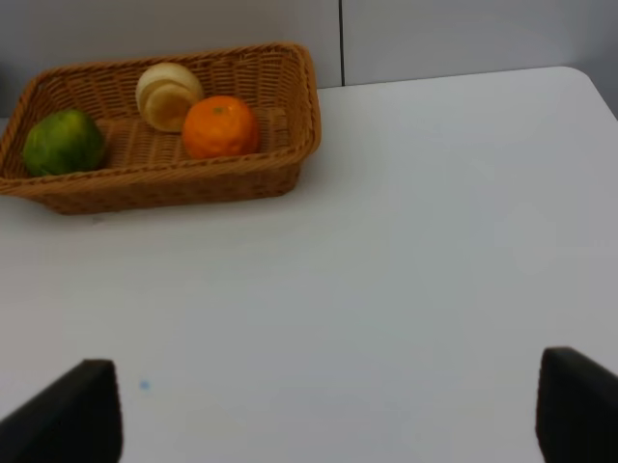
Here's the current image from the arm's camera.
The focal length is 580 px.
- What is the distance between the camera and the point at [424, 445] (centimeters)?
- 35.2 cm
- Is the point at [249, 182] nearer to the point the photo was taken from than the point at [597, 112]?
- Yes
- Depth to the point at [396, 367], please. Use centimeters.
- 38.8 cm
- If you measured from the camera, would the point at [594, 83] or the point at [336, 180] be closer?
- The point at [336, 180]
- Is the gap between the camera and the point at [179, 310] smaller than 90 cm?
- Yes
